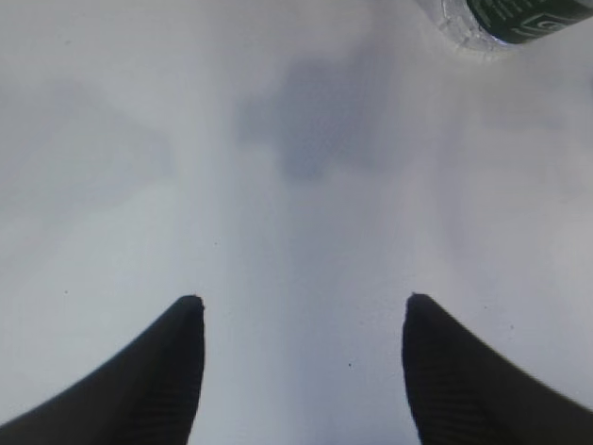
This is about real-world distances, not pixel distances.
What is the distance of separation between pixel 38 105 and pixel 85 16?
0.159 feet

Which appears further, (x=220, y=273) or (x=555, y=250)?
(x=555, y=250)

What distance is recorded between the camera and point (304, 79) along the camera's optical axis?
0.24 m

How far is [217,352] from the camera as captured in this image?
0.25 meters

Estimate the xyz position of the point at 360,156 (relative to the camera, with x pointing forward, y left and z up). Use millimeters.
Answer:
(255, -35, 37)

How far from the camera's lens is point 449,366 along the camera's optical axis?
0.297 ft

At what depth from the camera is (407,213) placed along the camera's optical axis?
0.867ft

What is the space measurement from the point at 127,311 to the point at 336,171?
132 mm

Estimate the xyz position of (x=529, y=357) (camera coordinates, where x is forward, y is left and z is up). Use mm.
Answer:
(289, -142, -82)

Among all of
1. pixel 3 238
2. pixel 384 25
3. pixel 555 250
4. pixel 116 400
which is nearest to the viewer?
pixel 116 400

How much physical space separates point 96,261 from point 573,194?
275 millimetres

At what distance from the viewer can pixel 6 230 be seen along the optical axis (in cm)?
22.7

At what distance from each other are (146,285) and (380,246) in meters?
0.13

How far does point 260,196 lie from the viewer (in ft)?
0.81

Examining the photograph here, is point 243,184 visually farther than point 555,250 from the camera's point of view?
No

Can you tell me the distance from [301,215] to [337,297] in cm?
5.1

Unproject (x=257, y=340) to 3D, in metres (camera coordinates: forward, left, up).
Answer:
(0.256, 0.021, -0.065)

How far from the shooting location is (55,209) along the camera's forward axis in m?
0.23

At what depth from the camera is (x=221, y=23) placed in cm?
23.4

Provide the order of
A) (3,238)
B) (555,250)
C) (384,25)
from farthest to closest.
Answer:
(555,250), (384,25), (3,238)

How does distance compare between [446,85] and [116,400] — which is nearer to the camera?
[116,400]

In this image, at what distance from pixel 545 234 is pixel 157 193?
0.742 ft

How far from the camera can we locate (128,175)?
0.769 ft
